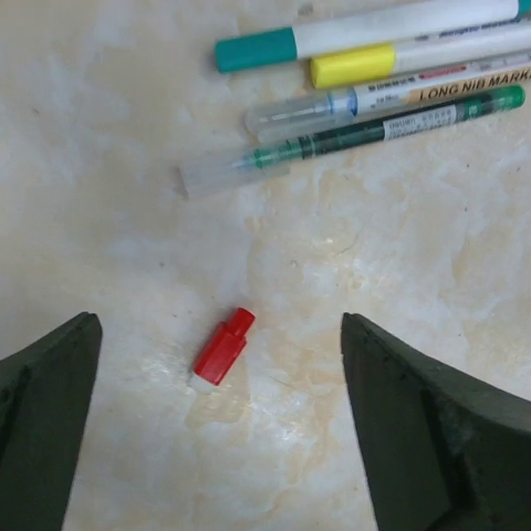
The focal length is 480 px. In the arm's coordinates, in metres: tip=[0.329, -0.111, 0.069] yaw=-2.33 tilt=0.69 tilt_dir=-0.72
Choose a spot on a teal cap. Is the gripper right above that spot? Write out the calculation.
Teal cap: at (264, 49)
Where the gripper would land: (223, 285)
Gap right in the picture ≈ 0.014 m
Gap up in the picture ≈ 0.094 m
Picture right, in the arm's axes = (cos(yaw), sin(yaw)) = (cos(-2.33), sin(-2.33)) = (-0.688, -0.725)
Picture up, in the arm's axes = (-sin(yaw), cos(yaw)) = (0.725, -0.688)
Move = gap right * picture right + gap up * picture up = 0.014 * (-0.688, -0.725) + 0.094 * (0.725, -0.688) = (0.059, -0.075) m
Goal = tip + move = (0.329, -0.111) + (0.059, -0.075) = (0.388, -0.186) m
Length of the move = sqrt(0.059^2 + (-0.075)^2) = 0.095 m
Lined up (within 0.02 m)? 0.095 >= 0.02, so no
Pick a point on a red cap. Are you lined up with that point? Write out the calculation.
Red cap: at (219, 354)
Where the gripper would land: (223, 285)
Gap right in the picture ≈ -0.001 m
Gap up in the picture ≈ -0.028 m
Picture right, in the arm's axes = (cos(yaw), sin(yaw)) = (cos(-2.33), sin(-2.33)) = (-0.688, -0.725)
Picture up, in the arm's axes = (-sin(yaw), cos(yaw)) = (0.725, -0.688)
Move = gap right * picture right + gap up * picture up = -0.001 * (-0.688, -0.725) + (-0.028) * (0.725, -0.688) = (-0.020, 0.020) m
Goal = tip + move = (0.329, -0.111) + (-0.020, 0.020) = (0.309, -0.091) m
Length of the move = sqrt((-0.020)^2 + 0.020^2) = 0.028 m
Lined up (within 0.02 m)? 0.028 >= 0.02, so no
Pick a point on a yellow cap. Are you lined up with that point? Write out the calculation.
Yellow cap: at (358, 65)
Where the gripper would land: (223, 285)
Gap right in the picture ≈ 0.050 m
Gap up in the picture ≈ 0.089 m
Picture right, in the arm's axes = (cos(yaw), sin(yaw)) = (cos(-2.33), sin(-2.33)) = (-0.688, -0.725)
Picture up, in the arm's axes = (-sin(yaw), cos(yaw)) = (0.725, -0.688)
Move = gap right * picture right + gap up * picture up = 0.050 * (-0.688, -0.725) + 0.089 * (0.725, -0.688) = (0.030, -0.097) m
Goal = tip + move = (0.329, -0.111) + (0.030, -0.097) = (0.359, -0.208) m
Length of the move = sqrt(0.030^2 + (-0.097)^2) = 0.102 m
Lined up (within 0.02 m)? 0.102 >= 0.02, so no
